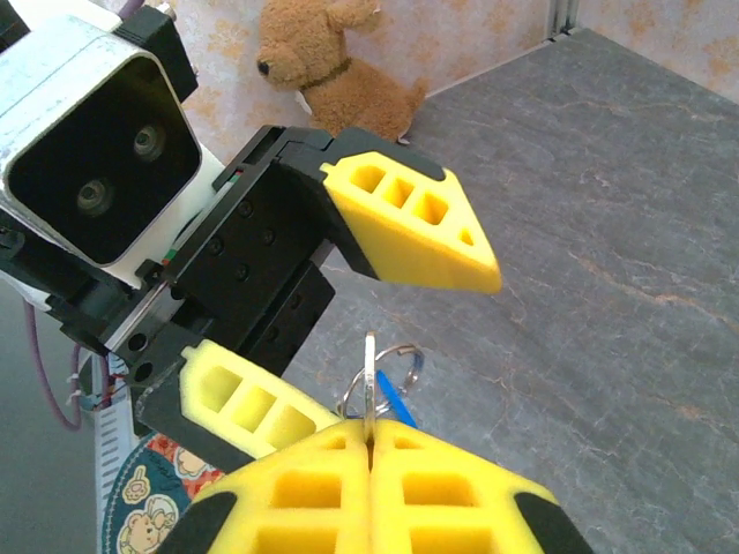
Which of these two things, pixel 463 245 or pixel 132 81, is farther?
pixel 463 245

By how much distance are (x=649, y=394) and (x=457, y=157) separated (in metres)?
0.367

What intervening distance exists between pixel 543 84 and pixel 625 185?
23.3cm

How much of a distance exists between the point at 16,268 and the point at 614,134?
635 mm

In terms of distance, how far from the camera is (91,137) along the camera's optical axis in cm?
9.5

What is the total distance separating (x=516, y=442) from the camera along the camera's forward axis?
38.7cm

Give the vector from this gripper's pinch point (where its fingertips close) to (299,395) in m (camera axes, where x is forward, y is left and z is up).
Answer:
(0.023, 0.020, 0.004)

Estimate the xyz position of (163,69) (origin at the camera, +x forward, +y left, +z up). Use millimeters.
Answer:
(109, 51, 50)

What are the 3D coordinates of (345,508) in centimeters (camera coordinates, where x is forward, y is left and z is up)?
(6.1, 0.4, -3.2)

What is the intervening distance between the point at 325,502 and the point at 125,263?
110 millimetres

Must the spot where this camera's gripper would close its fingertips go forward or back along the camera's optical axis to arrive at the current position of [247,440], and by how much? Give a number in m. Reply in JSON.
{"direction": "forward", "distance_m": 0.017}

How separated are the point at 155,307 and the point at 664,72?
2.454ft

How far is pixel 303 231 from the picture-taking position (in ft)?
0.569

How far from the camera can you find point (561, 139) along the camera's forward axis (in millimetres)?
596

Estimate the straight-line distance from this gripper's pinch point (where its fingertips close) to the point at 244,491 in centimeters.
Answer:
3.4

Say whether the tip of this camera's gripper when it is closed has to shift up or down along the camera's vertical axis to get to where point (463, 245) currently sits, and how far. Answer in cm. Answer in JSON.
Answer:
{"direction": "up", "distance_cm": 4.4}

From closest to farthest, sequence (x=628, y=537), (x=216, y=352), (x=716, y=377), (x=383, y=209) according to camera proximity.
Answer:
(x=216, y=352) < (x=383, y=209) < (x=628, y=537) < (x=716, y=377)

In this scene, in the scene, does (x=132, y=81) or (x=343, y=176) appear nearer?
(x=132, y=81)

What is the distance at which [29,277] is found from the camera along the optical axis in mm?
148

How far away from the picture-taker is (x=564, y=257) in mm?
486

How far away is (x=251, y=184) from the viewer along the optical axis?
0.491 ft

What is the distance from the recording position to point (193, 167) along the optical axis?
0.423 ft

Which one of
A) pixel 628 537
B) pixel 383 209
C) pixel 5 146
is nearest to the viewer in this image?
pixel 5 146

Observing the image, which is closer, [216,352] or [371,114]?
[216,352]

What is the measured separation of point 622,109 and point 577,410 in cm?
43.3

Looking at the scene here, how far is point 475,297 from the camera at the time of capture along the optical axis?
1.576 feet

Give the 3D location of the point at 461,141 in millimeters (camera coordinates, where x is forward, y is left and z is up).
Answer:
(633, -122, 185)
